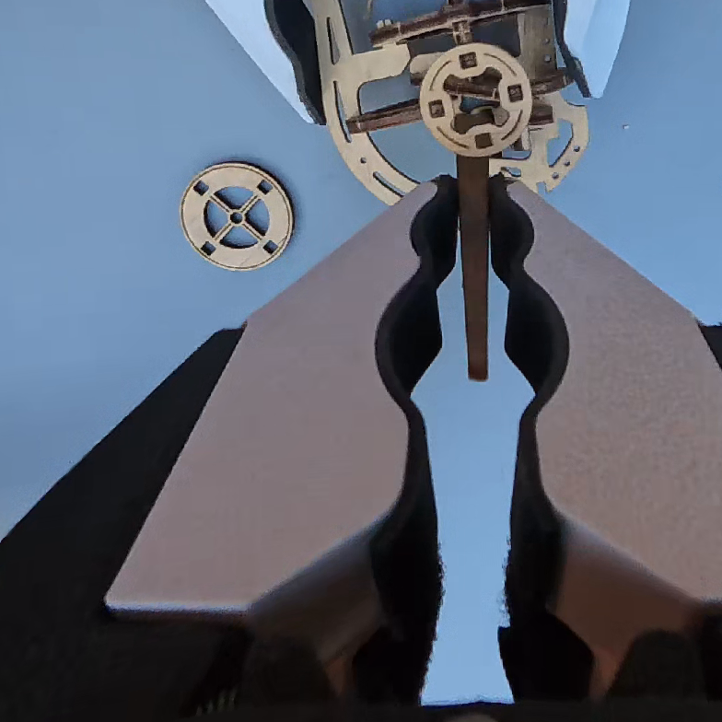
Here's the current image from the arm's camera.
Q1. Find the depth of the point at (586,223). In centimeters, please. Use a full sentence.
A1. The z-distance from the camera to the point at (586,223) is 19.6 cm.

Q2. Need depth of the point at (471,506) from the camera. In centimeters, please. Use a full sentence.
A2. The distance from the camera to the point at (471,506) is 23.9 cm.

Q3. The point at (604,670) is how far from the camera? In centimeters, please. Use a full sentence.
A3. From the viewpoint of this photo, the point at (604,670) is 8.6 cm away.

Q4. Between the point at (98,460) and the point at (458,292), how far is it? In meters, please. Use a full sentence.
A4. From the point at (458,292) to the point at (98,460) it is 0.139 m.

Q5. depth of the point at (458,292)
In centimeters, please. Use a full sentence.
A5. The point at (458,292) is at a depth of 20.9 cm.

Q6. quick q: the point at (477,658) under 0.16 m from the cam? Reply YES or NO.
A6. NO

